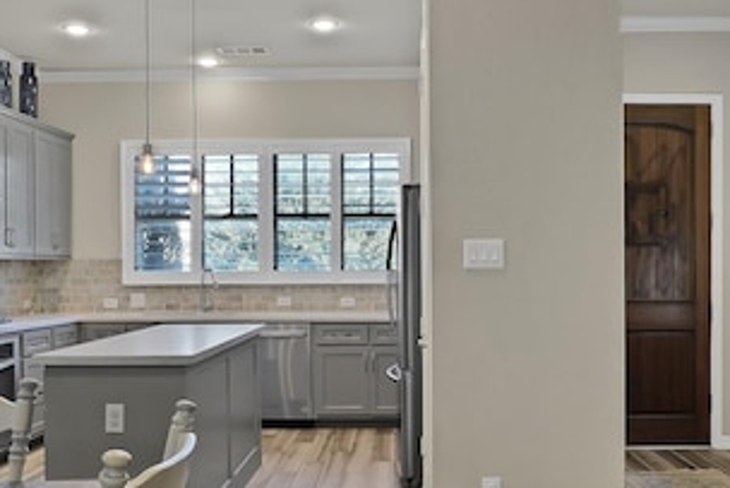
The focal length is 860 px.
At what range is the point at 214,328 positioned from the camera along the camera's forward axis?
16.6 feet

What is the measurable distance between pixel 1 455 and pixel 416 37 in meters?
3.99

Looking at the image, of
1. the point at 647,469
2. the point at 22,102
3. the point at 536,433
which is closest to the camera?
the point at 536,433

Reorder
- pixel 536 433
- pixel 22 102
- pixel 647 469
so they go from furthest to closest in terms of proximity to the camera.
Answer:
pixel 22 102 > pixel 647 469 > pixel 536 433

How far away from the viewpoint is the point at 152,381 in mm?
3543

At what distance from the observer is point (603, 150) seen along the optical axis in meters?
3.50

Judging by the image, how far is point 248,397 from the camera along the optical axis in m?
4.96

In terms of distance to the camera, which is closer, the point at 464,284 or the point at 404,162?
the point at 464,284

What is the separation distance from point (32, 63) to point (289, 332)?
288 cm

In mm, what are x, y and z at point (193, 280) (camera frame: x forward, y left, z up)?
(7105, 1412, -306)

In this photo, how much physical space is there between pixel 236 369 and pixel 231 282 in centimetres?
257

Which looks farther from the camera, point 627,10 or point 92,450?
point 627,10

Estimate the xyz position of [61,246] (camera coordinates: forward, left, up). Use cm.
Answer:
(690, 242, -3)

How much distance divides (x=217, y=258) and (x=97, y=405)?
3.63 metres

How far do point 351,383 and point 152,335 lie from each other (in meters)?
2.36

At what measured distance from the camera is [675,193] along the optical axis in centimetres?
569

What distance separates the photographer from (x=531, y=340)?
3.50 m

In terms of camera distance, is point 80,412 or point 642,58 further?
point 642,58

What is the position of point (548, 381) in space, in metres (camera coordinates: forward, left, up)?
(3.49, -0.76, -0.56)

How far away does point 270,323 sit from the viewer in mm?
6561

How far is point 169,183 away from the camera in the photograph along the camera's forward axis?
712cm

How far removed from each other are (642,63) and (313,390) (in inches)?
130

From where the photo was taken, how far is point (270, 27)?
601 cm
